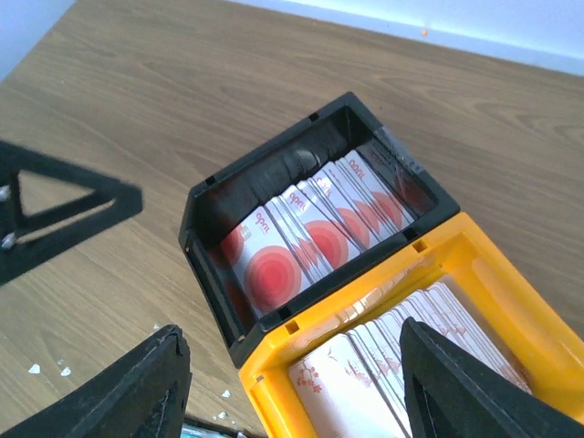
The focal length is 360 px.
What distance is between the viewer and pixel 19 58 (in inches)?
21.29

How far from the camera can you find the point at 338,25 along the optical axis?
0.40m

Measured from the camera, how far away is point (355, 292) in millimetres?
207

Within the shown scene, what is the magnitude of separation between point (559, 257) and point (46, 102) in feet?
1.92

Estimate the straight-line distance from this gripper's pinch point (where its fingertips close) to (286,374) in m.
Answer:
0.18

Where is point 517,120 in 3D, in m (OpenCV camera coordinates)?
(0.196, -0.087, 0.309)

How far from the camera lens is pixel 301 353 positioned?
0.26 metres

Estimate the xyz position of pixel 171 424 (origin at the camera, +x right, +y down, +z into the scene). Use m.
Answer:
(-0.030, 0.050, 0.087)

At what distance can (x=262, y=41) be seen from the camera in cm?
41.6

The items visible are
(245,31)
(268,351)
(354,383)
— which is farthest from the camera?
(245,31)

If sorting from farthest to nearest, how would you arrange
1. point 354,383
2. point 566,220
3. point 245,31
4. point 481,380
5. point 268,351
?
1. point 245,31
2. point 566,220
3. point 354,383
4. point 268,351
5. point 481,380

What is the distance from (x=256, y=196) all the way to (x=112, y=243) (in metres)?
0.17

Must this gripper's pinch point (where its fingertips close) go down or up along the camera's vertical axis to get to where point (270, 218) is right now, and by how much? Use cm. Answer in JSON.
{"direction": "up", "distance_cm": 3.5}

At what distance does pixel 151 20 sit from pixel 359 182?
0.39 metres

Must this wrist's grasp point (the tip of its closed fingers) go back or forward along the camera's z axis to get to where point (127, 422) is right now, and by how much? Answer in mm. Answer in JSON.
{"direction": "back", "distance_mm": 29}

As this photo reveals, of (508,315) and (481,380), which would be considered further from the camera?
(508,315)

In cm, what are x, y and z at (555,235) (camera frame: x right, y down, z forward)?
(19.8, 1.2, 26.8)

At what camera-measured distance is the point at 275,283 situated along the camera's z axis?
28.3 centimetres

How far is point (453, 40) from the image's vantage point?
355 millimetres

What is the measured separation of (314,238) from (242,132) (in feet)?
0.50

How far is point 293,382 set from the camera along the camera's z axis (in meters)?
0.26

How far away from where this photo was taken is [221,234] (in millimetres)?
307

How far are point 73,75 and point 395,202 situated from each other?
457 millimetres

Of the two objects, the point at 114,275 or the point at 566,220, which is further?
the point at 114,275

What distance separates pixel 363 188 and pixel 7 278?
23.1 cm

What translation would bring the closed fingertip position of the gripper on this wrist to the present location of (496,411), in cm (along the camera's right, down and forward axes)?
(3.1, -0.3, -4.0)

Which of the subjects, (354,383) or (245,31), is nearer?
(354,383)
